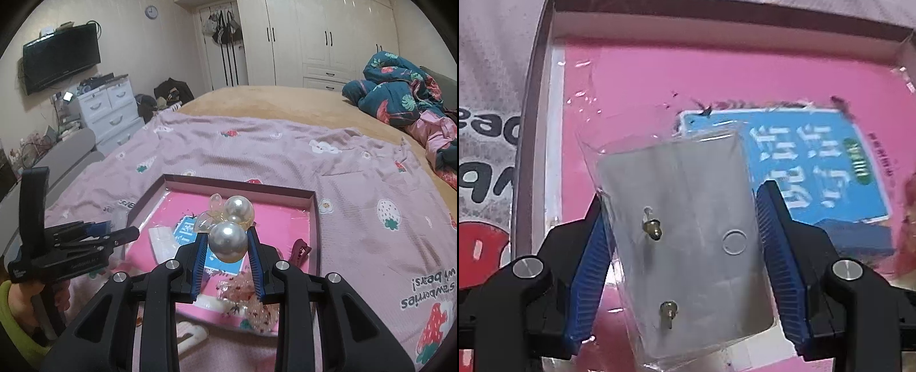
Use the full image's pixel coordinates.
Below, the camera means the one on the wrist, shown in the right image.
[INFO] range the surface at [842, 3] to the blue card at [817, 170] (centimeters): 20.5
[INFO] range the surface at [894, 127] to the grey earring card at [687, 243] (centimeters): 23.2
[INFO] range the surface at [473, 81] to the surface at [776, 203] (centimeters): 18.1
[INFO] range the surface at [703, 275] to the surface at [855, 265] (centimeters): 4.4
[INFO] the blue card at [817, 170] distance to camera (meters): 0.231
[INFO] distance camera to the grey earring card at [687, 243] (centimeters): 10.9
